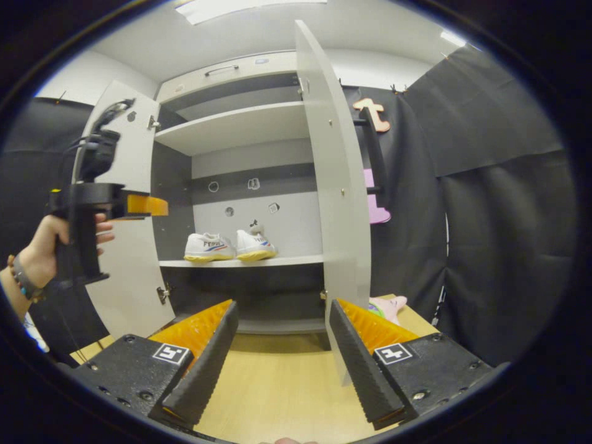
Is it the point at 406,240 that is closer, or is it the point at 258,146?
the point at 258,146

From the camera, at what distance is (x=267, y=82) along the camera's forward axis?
1.561 ft

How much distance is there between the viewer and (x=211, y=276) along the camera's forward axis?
72.1cm

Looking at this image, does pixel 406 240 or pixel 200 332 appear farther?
pixel 406 240

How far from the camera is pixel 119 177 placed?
0.324 m

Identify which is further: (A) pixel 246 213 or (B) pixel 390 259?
(B) pixel 390 259

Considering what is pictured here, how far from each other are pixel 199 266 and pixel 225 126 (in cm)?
46.6

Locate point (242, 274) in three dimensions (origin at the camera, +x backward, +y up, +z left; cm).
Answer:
(-71.6, -23.0, 20.5)

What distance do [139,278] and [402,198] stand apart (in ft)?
3.774

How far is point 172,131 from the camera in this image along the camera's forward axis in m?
0.454

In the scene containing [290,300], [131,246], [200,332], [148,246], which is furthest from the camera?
[290,300]

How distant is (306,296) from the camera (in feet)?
2.019

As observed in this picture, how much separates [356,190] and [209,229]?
0.685 meters

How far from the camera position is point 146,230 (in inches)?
16.85

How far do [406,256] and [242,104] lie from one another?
111.7 cm

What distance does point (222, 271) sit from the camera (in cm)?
71.9

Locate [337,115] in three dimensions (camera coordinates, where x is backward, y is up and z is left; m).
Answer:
(-0.181, 0.130, -0.046)

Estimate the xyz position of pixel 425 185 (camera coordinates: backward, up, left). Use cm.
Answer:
(-90.0, 22.6, -71.2)

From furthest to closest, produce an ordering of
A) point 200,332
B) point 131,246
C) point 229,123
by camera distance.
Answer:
1. point 229,123
2. point 131,246
3. point 200,332

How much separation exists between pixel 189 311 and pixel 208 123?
66.5cm

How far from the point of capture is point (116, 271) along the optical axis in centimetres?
29.2

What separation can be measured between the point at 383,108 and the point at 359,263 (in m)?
1.218

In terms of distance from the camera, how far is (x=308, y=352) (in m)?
0.451
